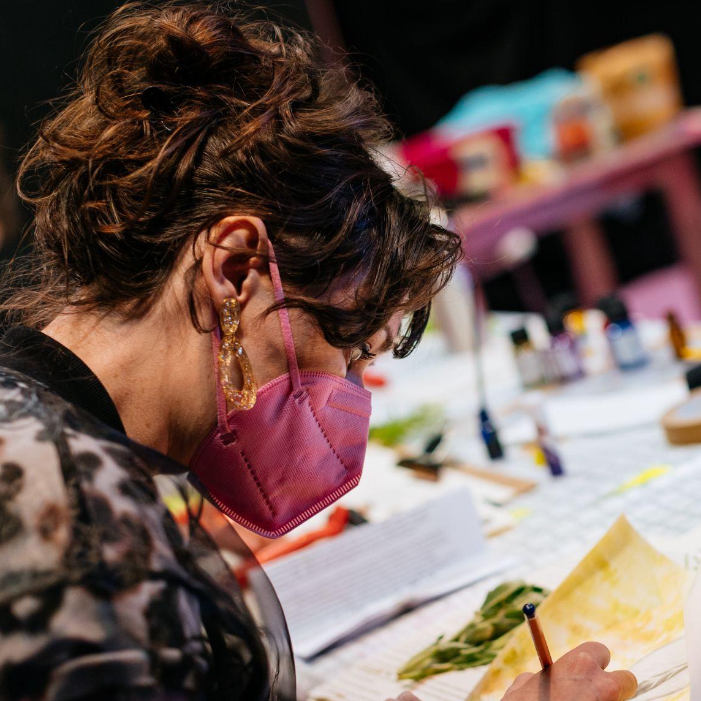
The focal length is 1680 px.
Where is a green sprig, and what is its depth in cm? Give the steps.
Location: (476, 633)
Edge pixels: (400, 679), (541, 587)
Apparent size = √((541 - 400)² + (679 - 587)²) = 168 px
True size ≈ 10.9 cm
Distance = focal length · true size / apparent size = 1680 · 10.9 / 168 = 109.0 cm
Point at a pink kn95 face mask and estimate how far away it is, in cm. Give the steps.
Location: (285, 444)
Edge pixels: (243, 524), (321, 374)
Apparent size = √((321 - 243)² + (524 - 374)²) = 169 px
True size ≈ 9.9 cm
Distance = focal length · true size / apparent size = 1680 · 9.9 / 169 = 98.4 cm
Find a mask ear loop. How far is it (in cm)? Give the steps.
Location: (285, 333)
Edge pixels: (271, 250), (299, 399)
Apparent size = √((299 - 271)² + (399 - 250)²) = 152 px
True size ≈ 8.6 cm
Distance = focal length · true size / apparent size = 1680 · 8.6 / 152 = 95.1 cm
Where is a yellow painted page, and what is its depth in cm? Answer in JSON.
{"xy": [621, 622], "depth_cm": 101.8}
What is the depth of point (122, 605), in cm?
77.1
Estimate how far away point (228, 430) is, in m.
0.948
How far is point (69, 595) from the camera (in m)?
0.762
